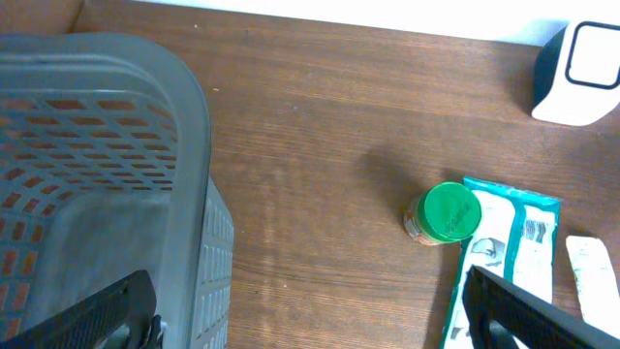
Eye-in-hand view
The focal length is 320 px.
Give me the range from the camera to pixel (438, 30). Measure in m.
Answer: 0.522 m.
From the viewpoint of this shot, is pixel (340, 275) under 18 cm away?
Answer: Nope.
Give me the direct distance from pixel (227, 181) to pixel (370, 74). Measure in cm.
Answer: 28.0 cm.
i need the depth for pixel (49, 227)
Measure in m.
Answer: 0.391 m.
